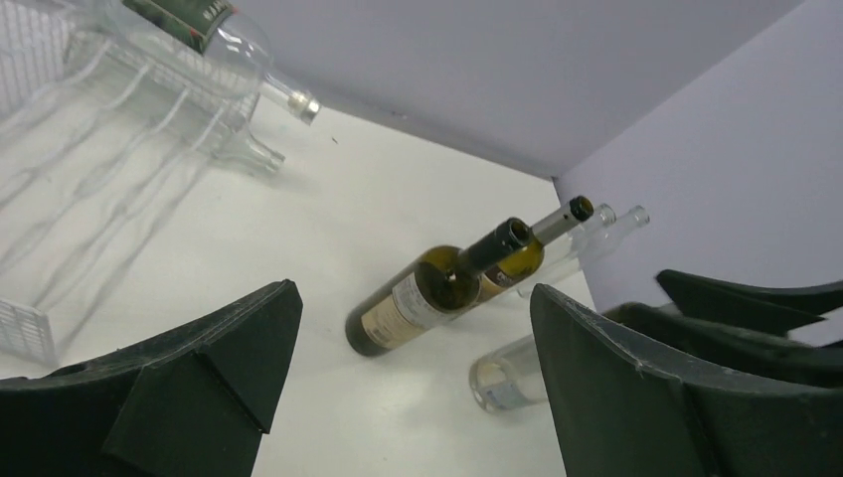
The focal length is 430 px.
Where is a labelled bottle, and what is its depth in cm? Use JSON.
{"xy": [504, 375], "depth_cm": 58.9}
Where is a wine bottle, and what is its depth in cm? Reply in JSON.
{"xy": [197, 35], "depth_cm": 41.6}
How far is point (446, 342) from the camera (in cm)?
64.4
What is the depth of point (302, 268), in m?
0.570
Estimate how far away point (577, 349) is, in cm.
10.3
